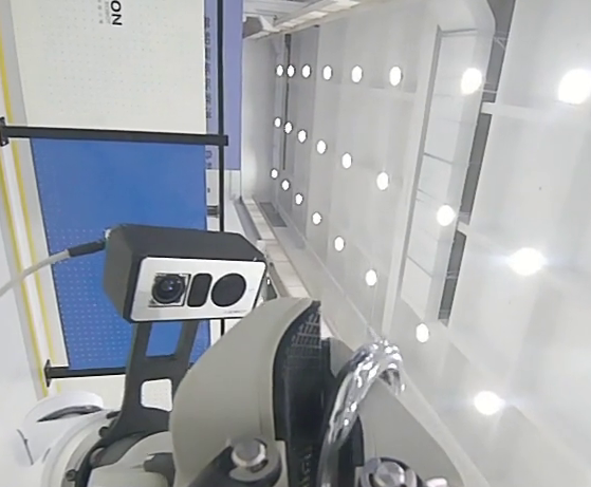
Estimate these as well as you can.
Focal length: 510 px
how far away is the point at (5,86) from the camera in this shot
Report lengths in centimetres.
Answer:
310.6 cm
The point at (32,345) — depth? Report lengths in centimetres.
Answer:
343.5 cm
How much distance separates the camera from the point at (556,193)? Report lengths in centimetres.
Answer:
714.2 cm
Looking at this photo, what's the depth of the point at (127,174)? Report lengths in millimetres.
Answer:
3340 mm
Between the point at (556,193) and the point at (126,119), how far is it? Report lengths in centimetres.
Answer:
608.9 cm
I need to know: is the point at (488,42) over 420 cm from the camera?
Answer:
yep
